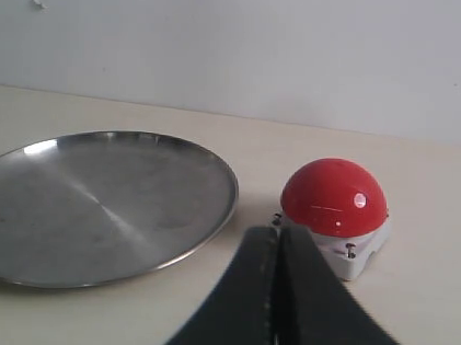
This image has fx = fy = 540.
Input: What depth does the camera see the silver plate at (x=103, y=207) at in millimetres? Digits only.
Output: 504
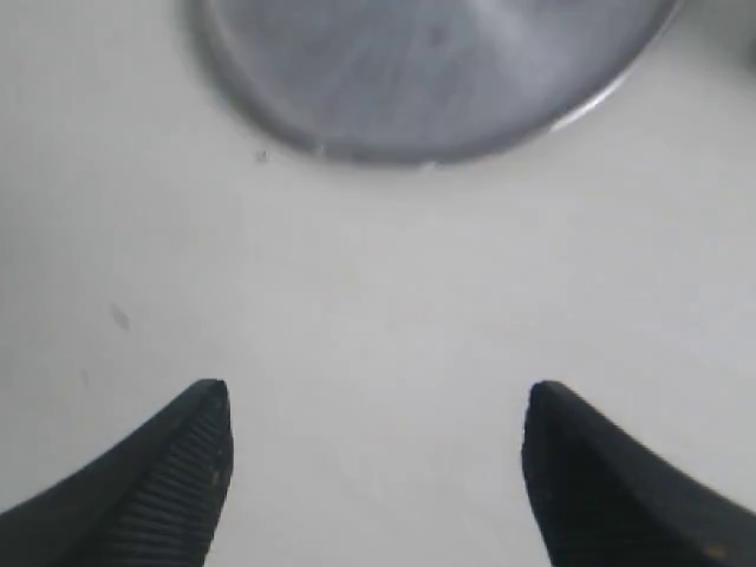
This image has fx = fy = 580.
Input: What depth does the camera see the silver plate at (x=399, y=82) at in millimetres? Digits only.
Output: 303
